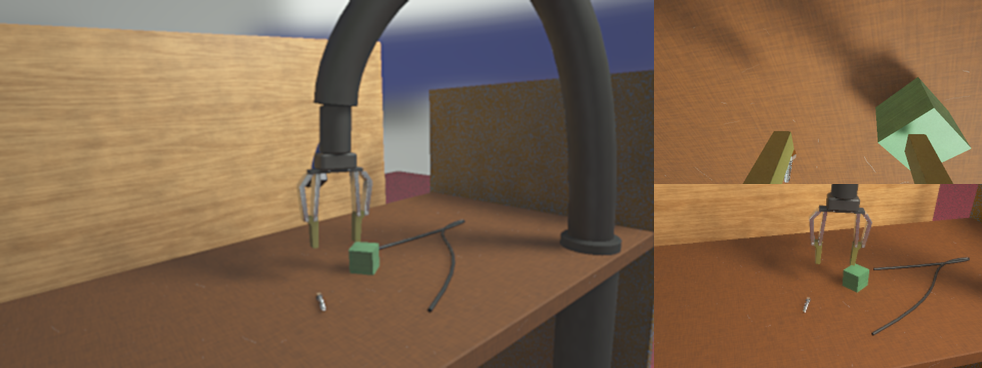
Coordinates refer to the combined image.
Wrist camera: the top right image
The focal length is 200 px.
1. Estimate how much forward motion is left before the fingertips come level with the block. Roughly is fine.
Approx. 9 mm.
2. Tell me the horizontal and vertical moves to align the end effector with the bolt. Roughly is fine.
Left by 60 mm, then down by 85 mm.
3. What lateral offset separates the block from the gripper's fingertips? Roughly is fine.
Right by 39 mm.
